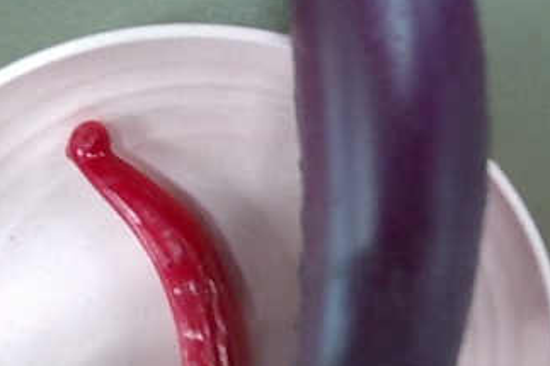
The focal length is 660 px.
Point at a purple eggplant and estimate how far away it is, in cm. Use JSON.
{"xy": [387, 46], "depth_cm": 12.4}
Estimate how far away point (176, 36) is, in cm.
15.5
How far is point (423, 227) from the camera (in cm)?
13.5
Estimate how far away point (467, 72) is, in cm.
13.0
